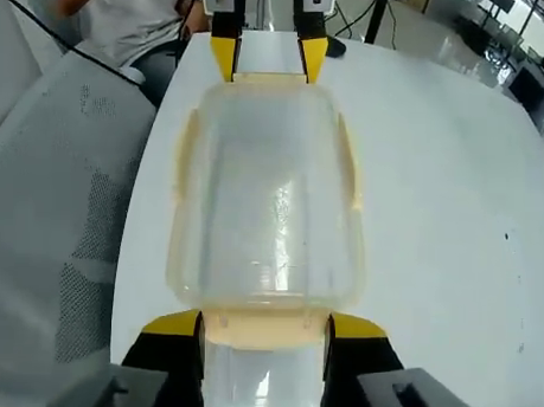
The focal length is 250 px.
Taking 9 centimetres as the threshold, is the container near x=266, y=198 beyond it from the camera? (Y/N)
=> Y.
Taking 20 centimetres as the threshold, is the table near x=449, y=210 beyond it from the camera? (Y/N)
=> Y.
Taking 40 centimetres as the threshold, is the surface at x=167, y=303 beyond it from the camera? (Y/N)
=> N.
